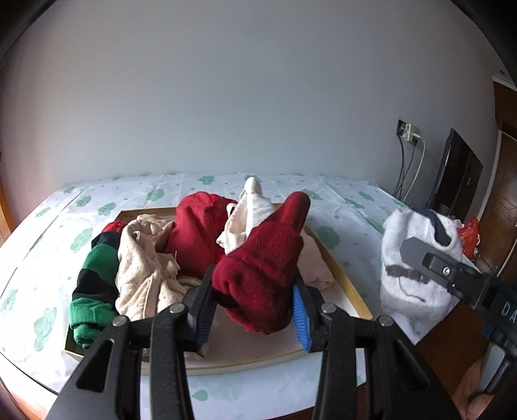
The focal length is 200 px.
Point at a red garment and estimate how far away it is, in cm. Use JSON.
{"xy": [254, 279], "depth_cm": 8.9}
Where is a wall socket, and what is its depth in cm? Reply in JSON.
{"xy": [406, 130], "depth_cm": 58.3}
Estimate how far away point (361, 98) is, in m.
0.504
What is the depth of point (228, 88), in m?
0.450
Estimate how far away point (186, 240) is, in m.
0.203
